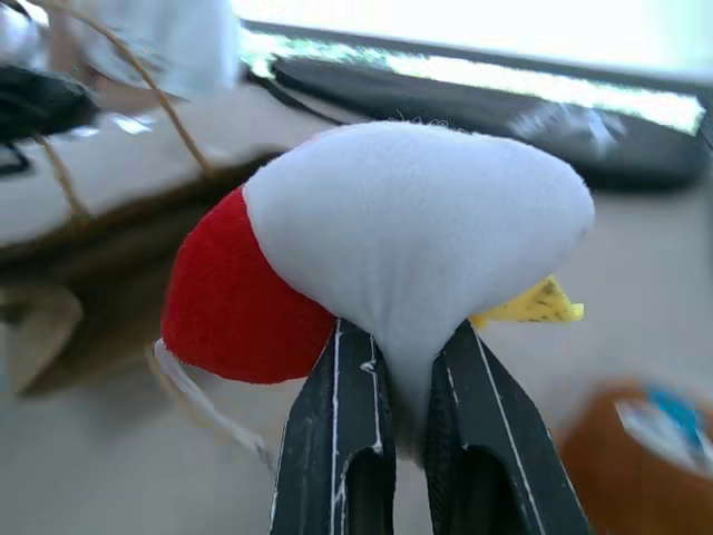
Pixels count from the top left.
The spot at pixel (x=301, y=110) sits 67.9 cm from the camera.
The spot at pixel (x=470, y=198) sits 7.4 cm from the camera.
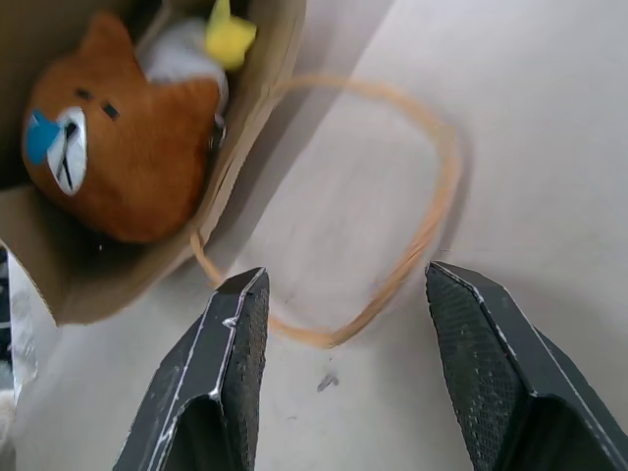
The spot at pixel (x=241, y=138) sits 15.9 cm from the camera.
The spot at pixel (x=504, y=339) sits 6.6 cm from the camera.
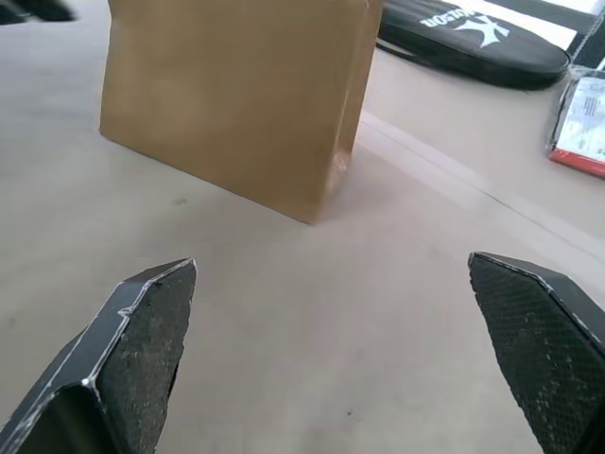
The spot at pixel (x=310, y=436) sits 14.5 cm from the camera.
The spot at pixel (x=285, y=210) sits 23.4 cm from the camera.
